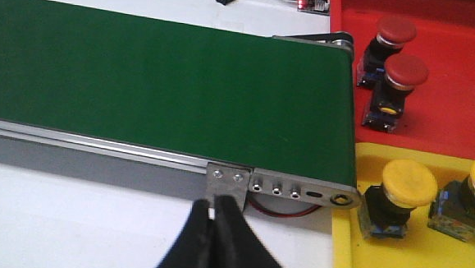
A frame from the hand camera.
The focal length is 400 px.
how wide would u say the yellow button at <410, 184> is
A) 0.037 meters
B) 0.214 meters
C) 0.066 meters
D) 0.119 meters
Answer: A
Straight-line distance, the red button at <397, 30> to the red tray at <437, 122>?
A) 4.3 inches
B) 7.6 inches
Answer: A
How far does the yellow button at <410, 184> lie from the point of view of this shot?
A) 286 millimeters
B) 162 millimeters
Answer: A
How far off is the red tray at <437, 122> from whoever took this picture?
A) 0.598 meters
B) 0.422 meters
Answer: B
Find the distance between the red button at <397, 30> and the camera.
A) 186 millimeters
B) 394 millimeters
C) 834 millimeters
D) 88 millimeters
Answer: B
